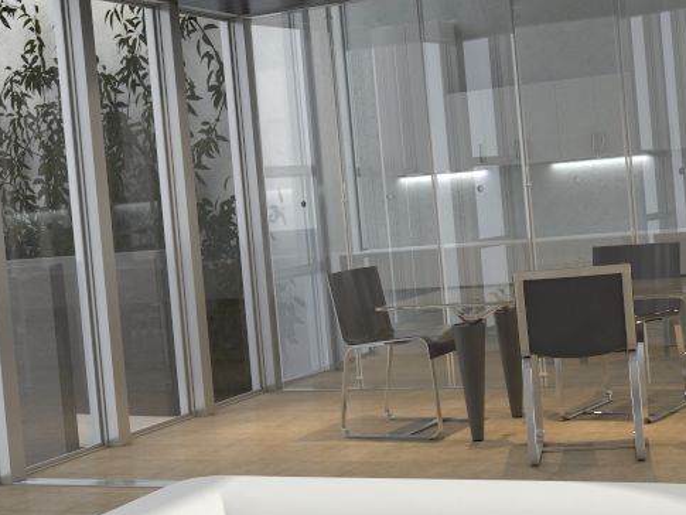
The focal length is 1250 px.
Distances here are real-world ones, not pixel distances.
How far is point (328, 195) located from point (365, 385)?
134 centimetres

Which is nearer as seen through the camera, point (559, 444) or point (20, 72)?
point (559, 444)

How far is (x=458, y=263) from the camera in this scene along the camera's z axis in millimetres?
8386

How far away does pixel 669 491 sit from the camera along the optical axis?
237cm

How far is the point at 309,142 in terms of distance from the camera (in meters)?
8.80

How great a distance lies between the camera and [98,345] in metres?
7.44

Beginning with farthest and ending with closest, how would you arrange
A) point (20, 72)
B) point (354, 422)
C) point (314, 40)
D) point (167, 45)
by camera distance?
1. point (314, 40)
2. point (167, 45)
3. point (354, 422)
4. point (20, 72)

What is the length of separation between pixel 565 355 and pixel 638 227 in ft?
7.35

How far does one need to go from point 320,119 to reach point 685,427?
3.52 metres

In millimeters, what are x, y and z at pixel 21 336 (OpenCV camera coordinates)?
(-1743, 425, 6919)

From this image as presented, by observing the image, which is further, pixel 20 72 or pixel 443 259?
pixel 443 259

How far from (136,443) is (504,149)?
297 cm

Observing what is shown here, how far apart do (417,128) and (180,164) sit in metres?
1.60

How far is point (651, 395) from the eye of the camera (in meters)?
7.47

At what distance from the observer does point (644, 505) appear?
2.35m

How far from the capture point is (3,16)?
22.7 ft

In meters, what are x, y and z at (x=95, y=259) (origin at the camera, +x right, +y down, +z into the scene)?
(-1.45, 0.01, 7.42)

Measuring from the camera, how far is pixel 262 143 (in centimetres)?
900

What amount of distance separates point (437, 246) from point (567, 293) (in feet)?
8.99

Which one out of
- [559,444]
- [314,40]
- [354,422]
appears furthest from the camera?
[314,40]

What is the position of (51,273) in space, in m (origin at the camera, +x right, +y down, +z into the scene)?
(-1.64, 0.09, 7.16)

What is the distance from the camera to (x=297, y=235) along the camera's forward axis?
8907mm
